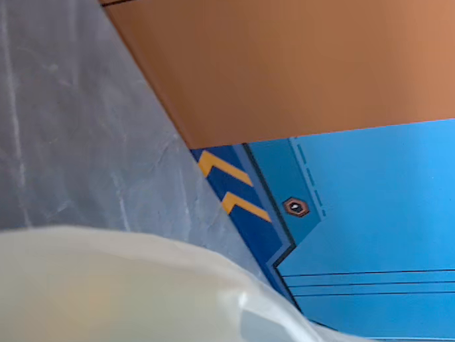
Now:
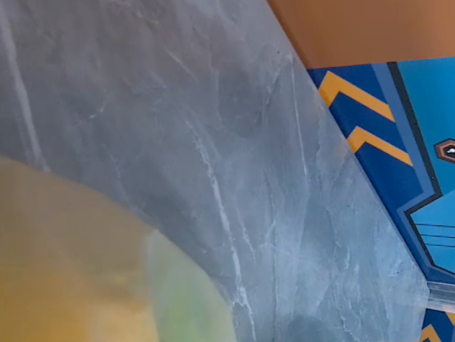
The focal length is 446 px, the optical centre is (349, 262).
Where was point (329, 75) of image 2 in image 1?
[205, 153]
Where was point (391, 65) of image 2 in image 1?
[244, 145]
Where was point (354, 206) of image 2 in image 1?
[227, 248]
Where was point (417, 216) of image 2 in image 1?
[282, 268]
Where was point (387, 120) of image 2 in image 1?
[248, 185]
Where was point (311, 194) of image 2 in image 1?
[191, 228]
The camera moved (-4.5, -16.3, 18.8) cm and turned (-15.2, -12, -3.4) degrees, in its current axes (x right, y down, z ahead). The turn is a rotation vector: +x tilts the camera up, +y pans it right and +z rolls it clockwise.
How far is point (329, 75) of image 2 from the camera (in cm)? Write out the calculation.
In image 1: (205, 153)
Lens distortion: small, but non-square pixels can throw off triangulation
Estimated depth ≈ 45.7 cm
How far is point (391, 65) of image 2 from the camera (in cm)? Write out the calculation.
In image 1: (244, 145)
Lens distortion: small, but non-square pixels can throw off triangulation
Estimated depth ≈ 42.2 cm
